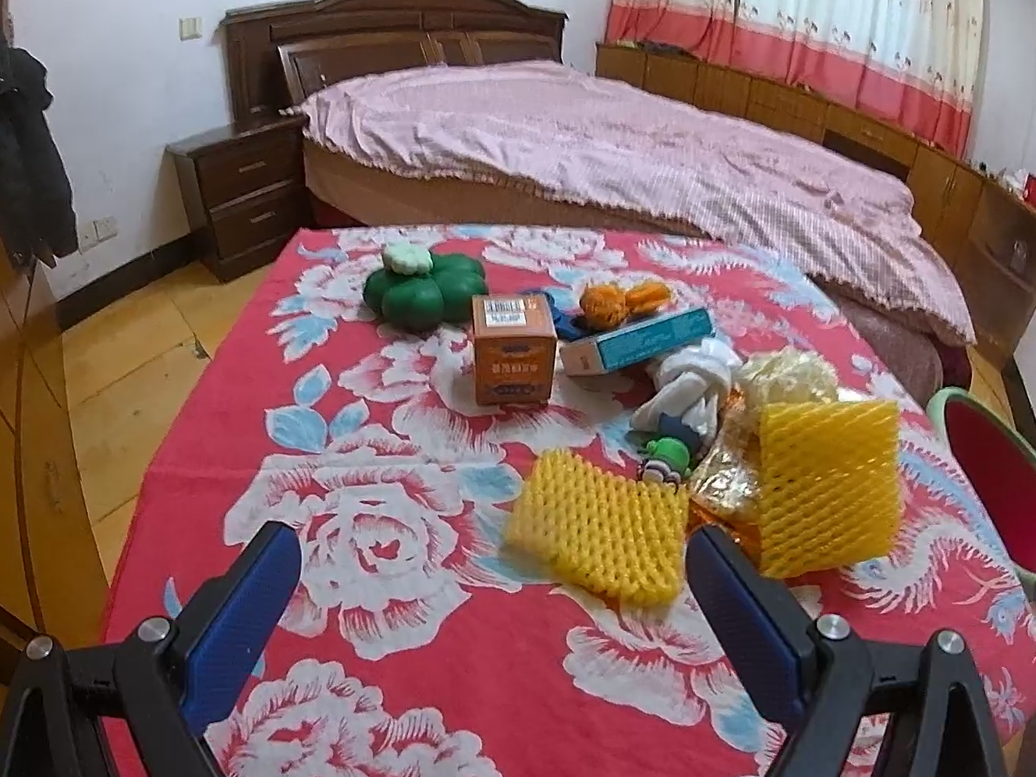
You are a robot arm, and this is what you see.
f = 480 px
camera frame: the location of the small green toy @ (421, 289) relative to the orange box @ (512, 328), as left/right, up/down, forward/back distances?
left: 6.1 cm, up: 3.8 cm, forward: 7.4 cm
With the gripper fingers opening to 9 cm, is the orange box @ (512, 328) too wide to fit between them? Write 1 for yes and 0 for no.
0
